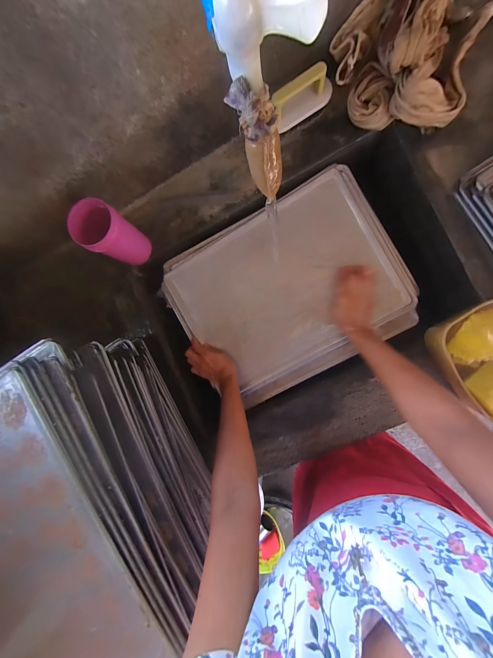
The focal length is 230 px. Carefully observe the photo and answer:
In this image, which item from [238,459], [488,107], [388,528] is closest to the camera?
[388,528]

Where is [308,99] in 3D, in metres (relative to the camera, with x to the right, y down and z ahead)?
(0.121, -0.446, 0.453)

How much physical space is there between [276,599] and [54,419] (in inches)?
12.34

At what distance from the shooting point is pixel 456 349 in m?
0.401

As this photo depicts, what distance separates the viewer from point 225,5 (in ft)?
0.430

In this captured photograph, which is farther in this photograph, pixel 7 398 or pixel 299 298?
pixel 299 298

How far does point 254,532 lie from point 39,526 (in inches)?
11.16

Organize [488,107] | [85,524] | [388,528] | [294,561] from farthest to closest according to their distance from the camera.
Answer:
[488,107], [85,524], [294,561], [388,528]

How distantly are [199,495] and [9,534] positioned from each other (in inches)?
11.14

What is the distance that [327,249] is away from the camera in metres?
0.502

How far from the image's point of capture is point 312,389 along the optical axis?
50.9 centimetres

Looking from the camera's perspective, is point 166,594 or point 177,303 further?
point 177,303

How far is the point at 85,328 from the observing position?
0.580 m

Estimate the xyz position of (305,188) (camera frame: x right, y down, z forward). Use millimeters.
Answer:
(127, -304, 504)

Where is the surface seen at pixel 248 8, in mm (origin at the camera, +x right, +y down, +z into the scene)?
(1, -181, 131)

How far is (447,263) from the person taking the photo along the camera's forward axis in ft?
1.590

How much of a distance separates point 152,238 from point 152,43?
0.988ft

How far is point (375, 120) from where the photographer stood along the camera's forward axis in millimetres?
435

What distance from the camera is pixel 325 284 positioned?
50.7cm

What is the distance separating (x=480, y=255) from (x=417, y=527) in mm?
502

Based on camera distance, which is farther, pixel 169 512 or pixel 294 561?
pixel 169 512

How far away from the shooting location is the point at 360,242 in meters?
0.498

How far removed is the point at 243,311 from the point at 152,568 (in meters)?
0.439
